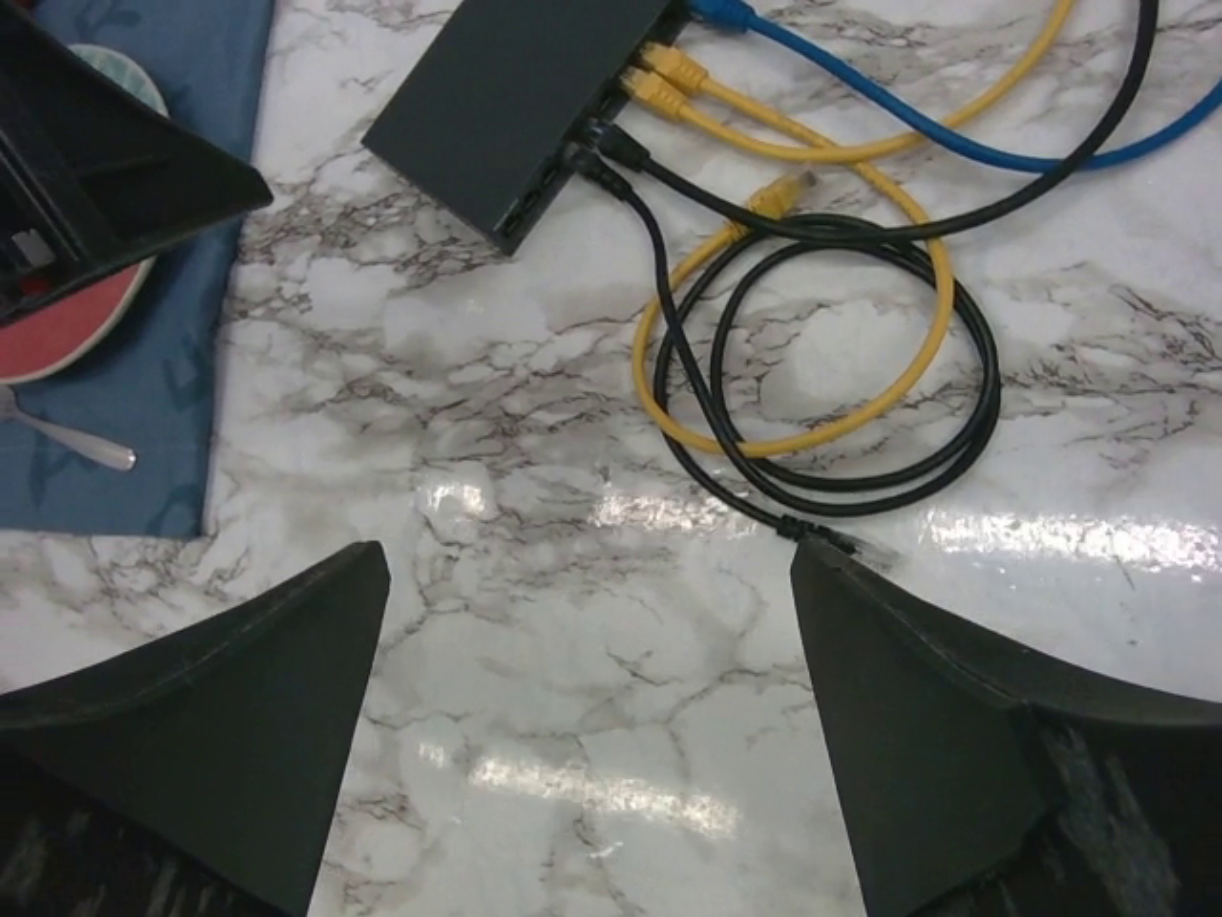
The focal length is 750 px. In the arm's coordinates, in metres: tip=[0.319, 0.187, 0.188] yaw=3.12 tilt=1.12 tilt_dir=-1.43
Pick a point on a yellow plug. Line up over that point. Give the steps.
Yellow plug: pixel (669, 62)
Where the gripper would land: (739, 597)
Error right in the picture ≈ -0.015 m
Error up in the picture ≈ 0.239 m
Picture right, in the arm's axes = (cos(yaw), sin(yaw)) = (cos(3.12), sin(3.12)) = (-1.000, 0.022)
Picture up, in the arm's axes = (-sin(yaw), cos(yaw)) = (-0.022, -1.000)
Move = error right * picture right + error up * picture up = -0.015 * (-1.000, 0.022) + 0.239 * (-0.022, -1.000) = (0.010, -0.239) m
New position = tip + move = (0.319, 0.187) + (0.010, -0.239) = (0.329, -0.052) m
Length of the move = sqrt(0.010^2 + (-0.239)^2) = 0.239 m
Lined up already (within 0.02 m)? 0.239 >= 0.02, so no
